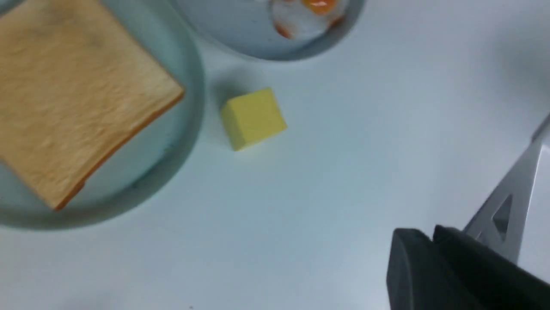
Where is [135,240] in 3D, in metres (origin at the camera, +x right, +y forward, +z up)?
(-0.099, 0.274, -0.057)

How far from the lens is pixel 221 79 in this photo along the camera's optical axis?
0.31 metres

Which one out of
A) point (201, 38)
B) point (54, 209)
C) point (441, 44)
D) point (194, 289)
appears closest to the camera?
point (54, 209)

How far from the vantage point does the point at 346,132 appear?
34.4 centimetres

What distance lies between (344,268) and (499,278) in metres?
0.24

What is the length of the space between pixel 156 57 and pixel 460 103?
29.3 cm

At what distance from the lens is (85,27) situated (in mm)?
268

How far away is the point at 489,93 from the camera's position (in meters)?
0.41

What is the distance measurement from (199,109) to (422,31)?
245 mm

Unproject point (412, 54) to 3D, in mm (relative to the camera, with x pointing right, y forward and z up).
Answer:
(133, 383, 104)

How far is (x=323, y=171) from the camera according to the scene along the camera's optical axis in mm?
330

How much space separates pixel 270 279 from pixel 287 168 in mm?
89

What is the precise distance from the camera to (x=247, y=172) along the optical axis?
1.011ft

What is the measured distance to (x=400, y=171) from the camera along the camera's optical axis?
14.02 inches

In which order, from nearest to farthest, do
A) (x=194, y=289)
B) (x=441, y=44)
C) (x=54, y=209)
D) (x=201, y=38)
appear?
(x=54, y=209), (x=194, y=289), (x=201, y=38), (x=441, y=44)

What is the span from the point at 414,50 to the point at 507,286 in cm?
33.7

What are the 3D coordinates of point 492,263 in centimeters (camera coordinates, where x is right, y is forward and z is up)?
(5.3, 9.7, -2.6)

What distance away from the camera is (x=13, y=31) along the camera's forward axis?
24.9 cm

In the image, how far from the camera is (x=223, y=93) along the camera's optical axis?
31.3 centimetres

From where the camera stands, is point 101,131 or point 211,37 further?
point 211,37

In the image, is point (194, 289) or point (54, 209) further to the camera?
point (194, 289)

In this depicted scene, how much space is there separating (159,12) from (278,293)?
0.23 meters

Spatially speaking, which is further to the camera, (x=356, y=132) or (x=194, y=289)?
(x=356, y=132)
